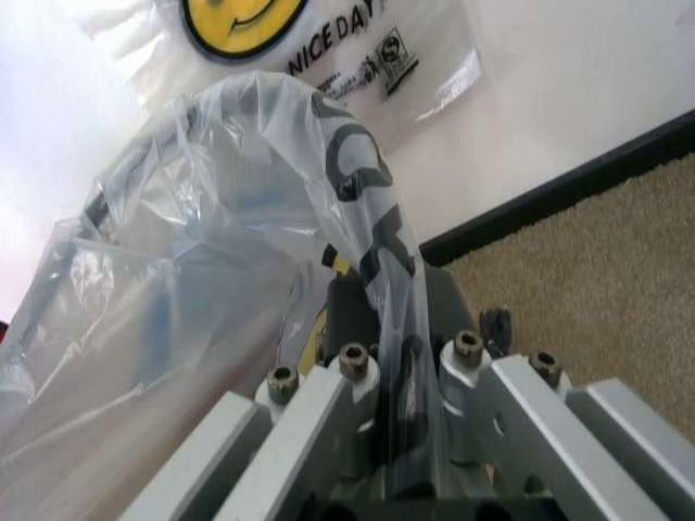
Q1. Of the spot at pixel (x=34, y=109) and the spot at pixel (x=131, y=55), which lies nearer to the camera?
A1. The spot at pixel (x=131, y=55)

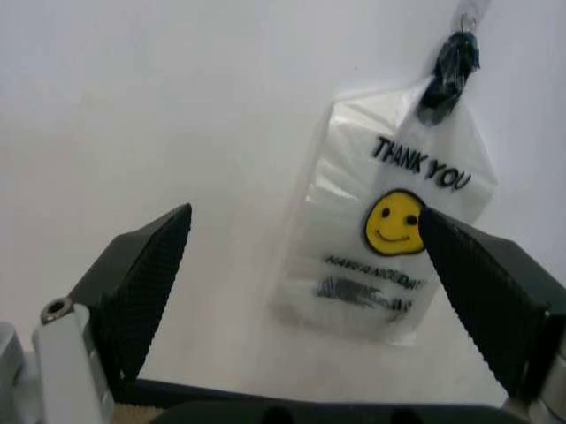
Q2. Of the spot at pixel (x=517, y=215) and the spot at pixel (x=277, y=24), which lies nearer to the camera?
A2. The spot at pixel (x=277, y=24)

